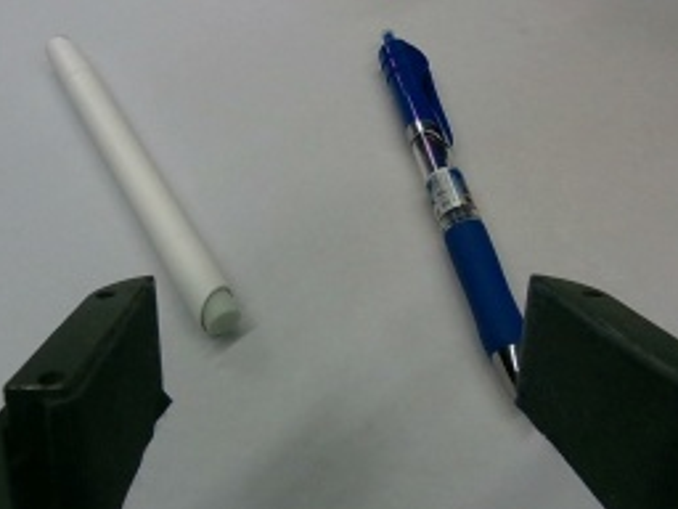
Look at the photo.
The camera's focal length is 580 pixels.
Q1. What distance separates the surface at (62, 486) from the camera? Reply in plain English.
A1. The depth of the surface at (62, 486) is 6.5 cm.

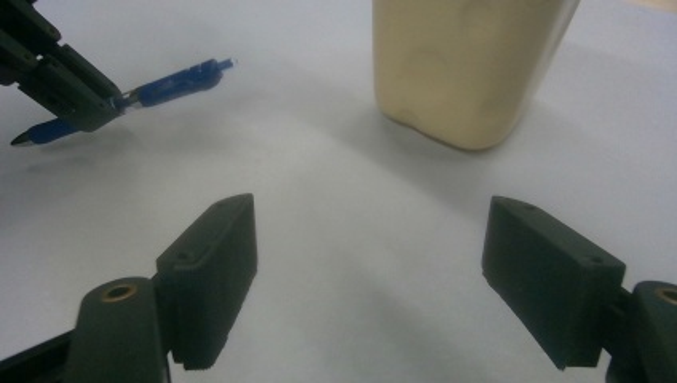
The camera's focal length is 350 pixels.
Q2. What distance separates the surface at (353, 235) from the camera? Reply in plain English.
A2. The depth of the surface at (353, 235) is 17.3 cm.

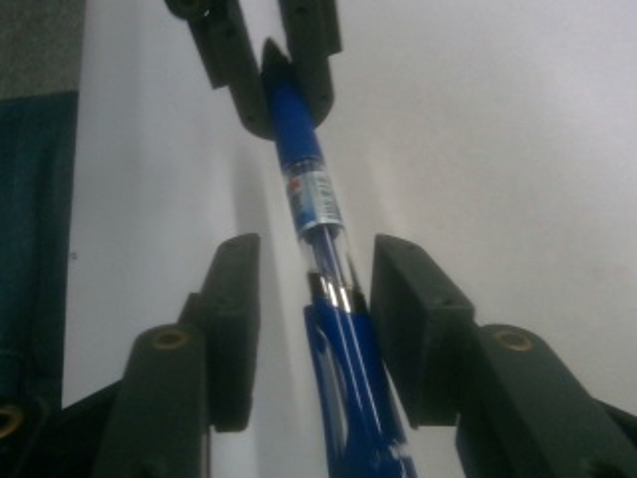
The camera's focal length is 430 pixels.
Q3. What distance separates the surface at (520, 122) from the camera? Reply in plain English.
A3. The depth of the surface at (520, 122) is 18.4 cm.

